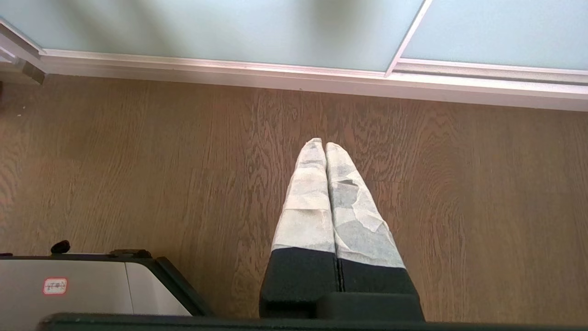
**Question:** Distance of the surface at (50, 269) relative to the surface at (254, 293)? [cm]
**Answer:** Measured in 3D, the distance from the surface at (254, 293) to the surface at (50, 269) is 37.6 centimeters.

**Question:** farther from camera: the surface at (462, 302) than the surface at (364, 30)? (yes/no)
**Answer:** yes

**Question:** the surface at (50, 269) vs the surface at (254, 293), which is further away
**Answer:** Depth comparison of the surface at (50, 269) and the surface at (254, 293): the farther is the surface at (254, 293).

**Question:** Find the real distance, not the image one, between the surface at (364, 30) and the surface at (16, 150). [cm]
**Answer:** The surface at (364, 30) and the surface at (16, 150) are 85.4 centimeters apart.

**Question:** depth from camera for the surface at (206, 212)
[cm]
**Answer:** The surface at (206, 212) is at a depth of 68.7 centimeters.

**Question:** What distance separates the surface at (430, 145) from the camera? [cm]
**Answer:** From the viewpoint of this photo, the surface at (430, 145) is 73.8 centimeters away.

**Question:** Along the viewing direction, how far away is the surface at (16, 150)? [cm]
**Answer:** Looking through the camera, the surface at (16, 150) is about 71.1 centimeters away.

